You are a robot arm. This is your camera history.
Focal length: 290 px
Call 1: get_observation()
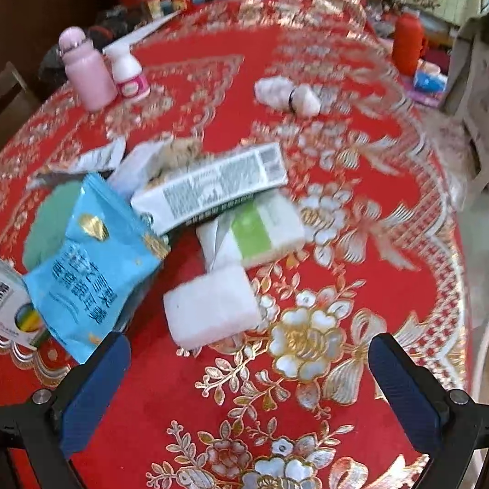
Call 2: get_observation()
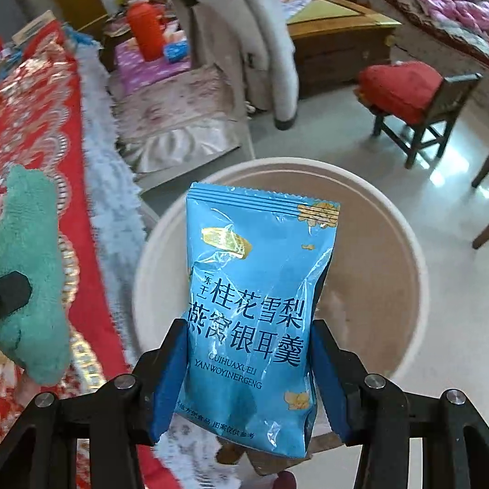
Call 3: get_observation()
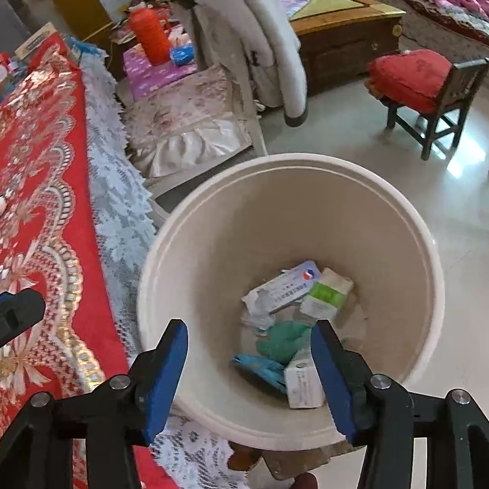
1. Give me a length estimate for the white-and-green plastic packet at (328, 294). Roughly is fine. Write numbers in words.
seven centimetres
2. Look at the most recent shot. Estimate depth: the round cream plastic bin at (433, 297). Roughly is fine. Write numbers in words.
eighteen centimetres
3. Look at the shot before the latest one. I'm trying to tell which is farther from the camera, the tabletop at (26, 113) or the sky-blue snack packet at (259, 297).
the tabletop
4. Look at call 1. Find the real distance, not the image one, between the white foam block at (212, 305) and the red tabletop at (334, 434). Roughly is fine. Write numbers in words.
eleven centimetres
